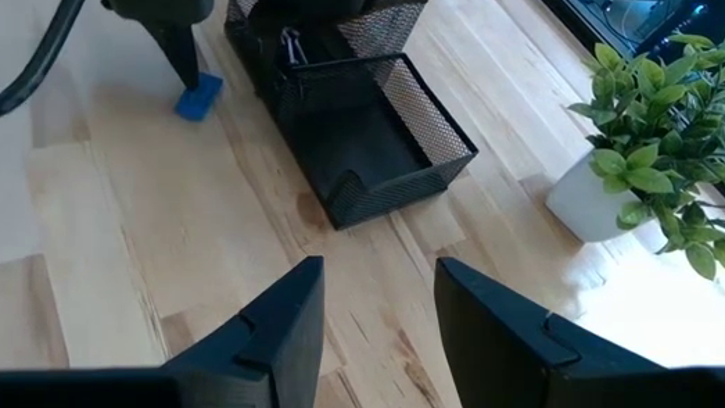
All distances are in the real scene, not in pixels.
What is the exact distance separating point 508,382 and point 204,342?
0.05 m

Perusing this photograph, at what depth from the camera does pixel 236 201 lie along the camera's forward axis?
29.2cm

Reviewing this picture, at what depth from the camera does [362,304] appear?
287 millimetres

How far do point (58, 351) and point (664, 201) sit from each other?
0.37 m

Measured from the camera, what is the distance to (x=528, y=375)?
65mm

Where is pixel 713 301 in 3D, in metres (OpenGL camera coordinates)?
(0.316, -0.088, -0.416)

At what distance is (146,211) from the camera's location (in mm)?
266

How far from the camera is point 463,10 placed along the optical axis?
539 millimetres

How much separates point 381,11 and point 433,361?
235 millimetres

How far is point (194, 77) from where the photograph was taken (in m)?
0.31

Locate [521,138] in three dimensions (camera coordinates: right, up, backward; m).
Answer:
(0.155, 0.064, -0.443)

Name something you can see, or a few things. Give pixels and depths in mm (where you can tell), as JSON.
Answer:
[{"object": "black wire-mesh metal organizer", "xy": [369, 135]}, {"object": "pale wooden worktop", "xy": [169, 238], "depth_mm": 263}]

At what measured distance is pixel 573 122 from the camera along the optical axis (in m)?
0.49

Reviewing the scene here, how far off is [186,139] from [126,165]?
4.4 cm

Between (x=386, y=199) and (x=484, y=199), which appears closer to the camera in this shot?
(x=386, y=199)

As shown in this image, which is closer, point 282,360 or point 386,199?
point 282,360

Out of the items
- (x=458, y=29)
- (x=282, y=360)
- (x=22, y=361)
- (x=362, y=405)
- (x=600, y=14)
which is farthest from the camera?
(x=600, y=14)

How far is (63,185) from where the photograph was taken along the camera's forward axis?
0.26 m
